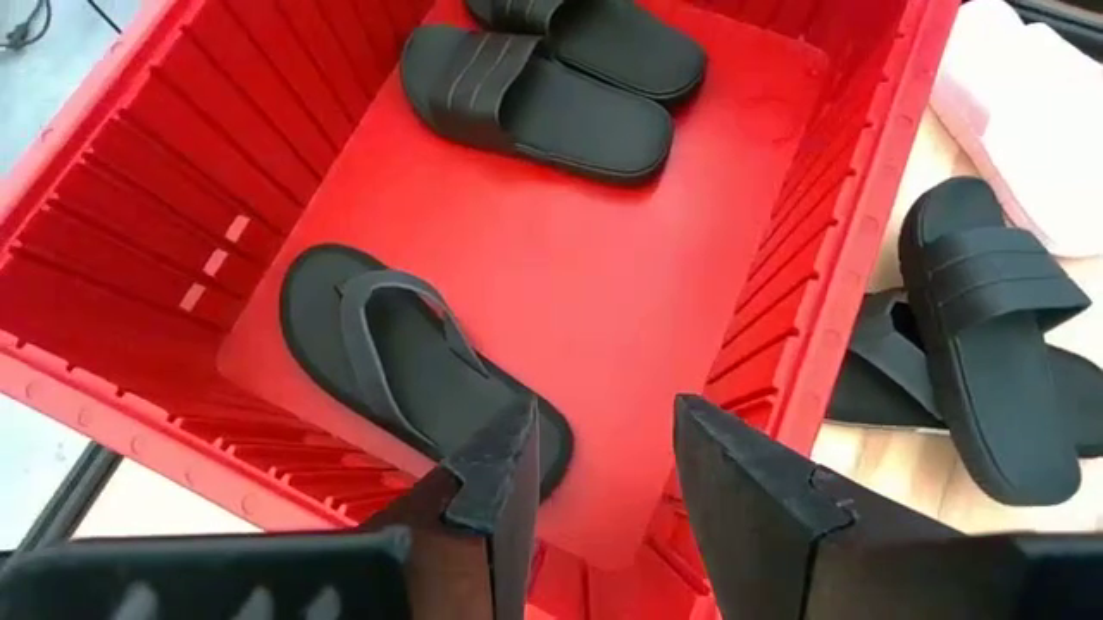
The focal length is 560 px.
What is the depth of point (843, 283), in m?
0.28
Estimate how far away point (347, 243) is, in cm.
50.3
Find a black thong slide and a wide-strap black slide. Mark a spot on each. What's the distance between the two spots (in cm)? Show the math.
Black thong slide: at (376, 343), depth ≈ 44.0 cm
Wide-strap black slide: at (993, 293), depth ≈ 36.7 cm
Difference across the image ≈ 43.4 cm
Depth difference = 44.0 − 36.7 = 7.3 cm
Total distance = √(difference across the image² + depth difference²) = √(43.4² + 7.3²) = 44.0 cm
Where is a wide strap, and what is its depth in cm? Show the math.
Location: (492, 57)
Edges: (466, 141), (494, 33)
Size in the image = √((494 − 466)² + (141 − 33)²) = 112 px
Physical size ≈ 9.7 cm
Distance from the camera = focal length × physical size ÷ size in the image = 560 × 9.7 ÷ 112 = 48.5 cm
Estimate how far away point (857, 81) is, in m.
0.37
